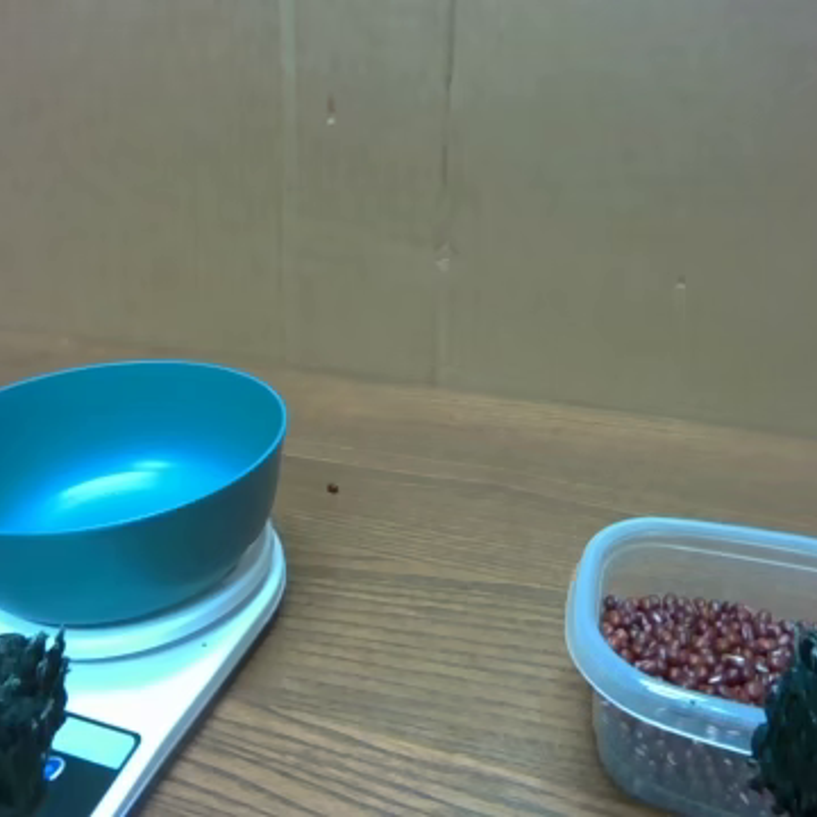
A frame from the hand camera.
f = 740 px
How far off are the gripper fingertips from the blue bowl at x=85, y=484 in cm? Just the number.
35.5
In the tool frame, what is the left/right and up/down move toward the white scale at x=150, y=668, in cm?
11.8 to the left, then 16.0 down
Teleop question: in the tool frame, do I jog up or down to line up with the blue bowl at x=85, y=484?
down
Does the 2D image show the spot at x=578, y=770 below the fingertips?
yes
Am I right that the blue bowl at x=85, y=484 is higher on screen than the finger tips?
yes
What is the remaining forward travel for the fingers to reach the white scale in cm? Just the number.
16.4
